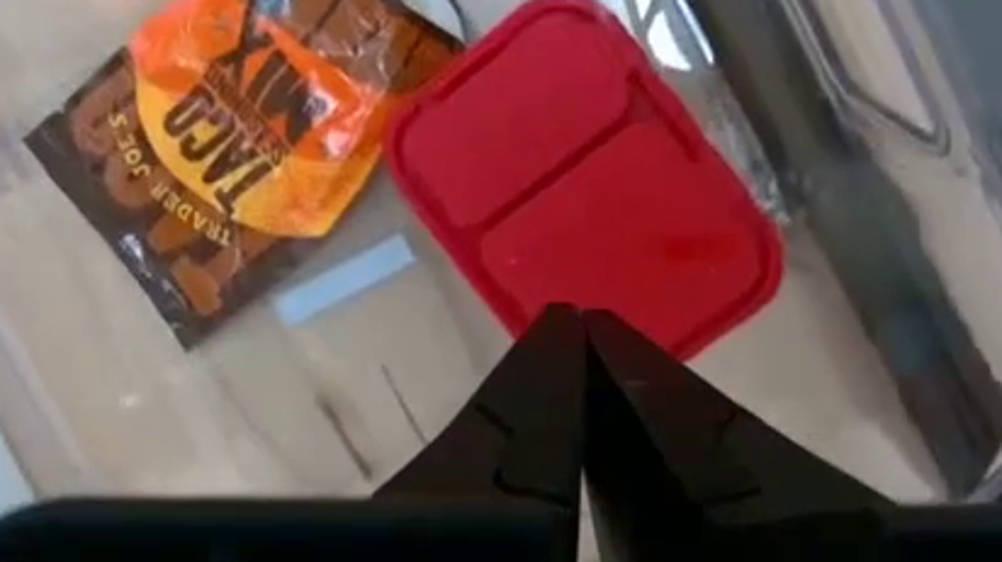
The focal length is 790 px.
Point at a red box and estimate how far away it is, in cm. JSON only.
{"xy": [587, 212], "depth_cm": 13.2}
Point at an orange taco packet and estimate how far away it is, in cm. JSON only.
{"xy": [249, 105], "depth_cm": 21.3}
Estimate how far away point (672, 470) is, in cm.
6.4
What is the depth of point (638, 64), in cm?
13.1
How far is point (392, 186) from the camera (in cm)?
22.1
